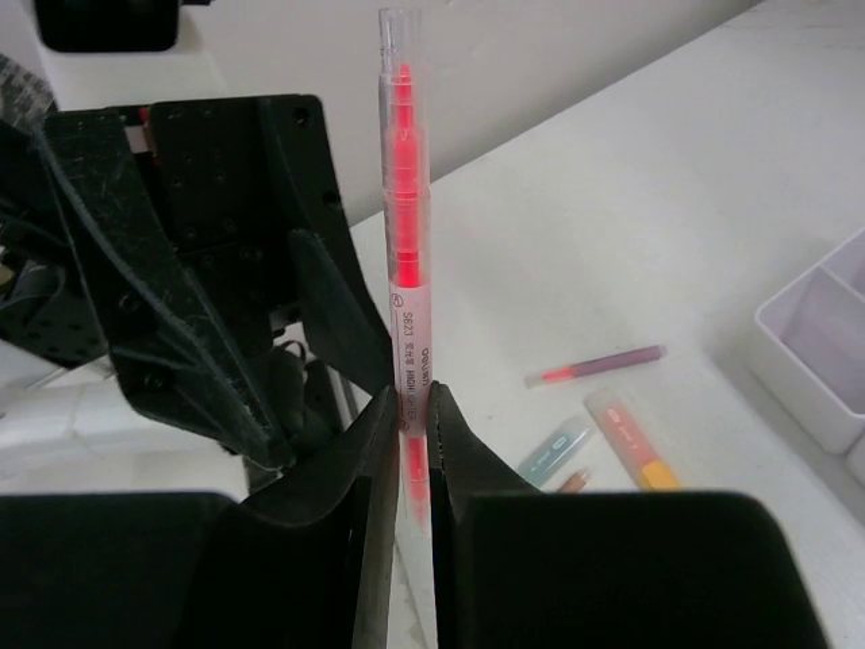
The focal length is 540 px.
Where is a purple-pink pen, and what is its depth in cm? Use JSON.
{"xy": [646, 354], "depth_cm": 45.1}
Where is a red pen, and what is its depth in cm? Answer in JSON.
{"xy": [400, 88], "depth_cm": 10.2}
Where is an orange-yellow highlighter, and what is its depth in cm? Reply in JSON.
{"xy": [611, 415], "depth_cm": 42.7}
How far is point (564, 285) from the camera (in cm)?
52.2
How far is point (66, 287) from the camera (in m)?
0.279
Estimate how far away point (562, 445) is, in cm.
43.1
